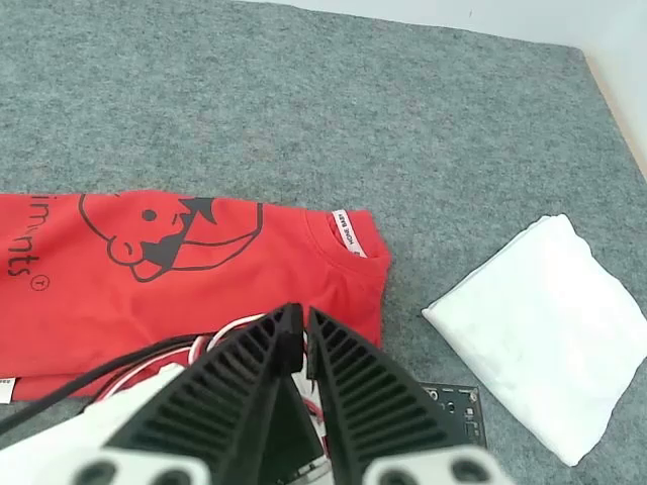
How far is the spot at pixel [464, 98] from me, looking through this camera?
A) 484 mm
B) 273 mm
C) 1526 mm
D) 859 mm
A
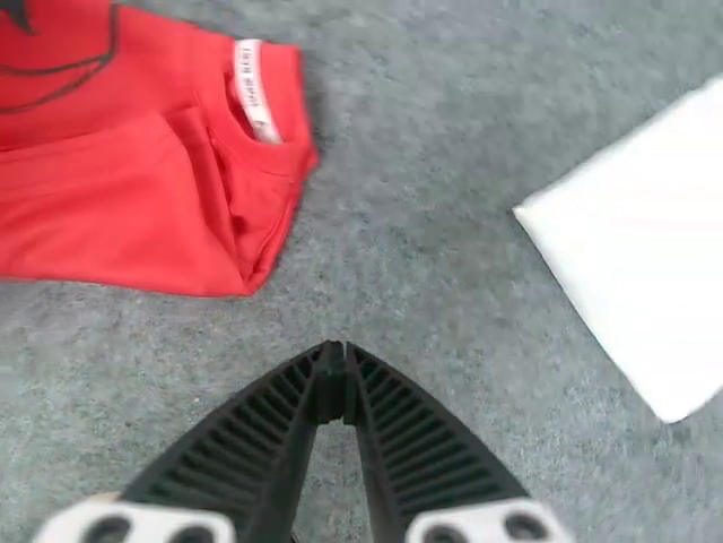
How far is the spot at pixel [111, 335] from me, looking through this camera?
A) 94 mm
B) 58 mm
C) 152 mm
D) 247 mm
D
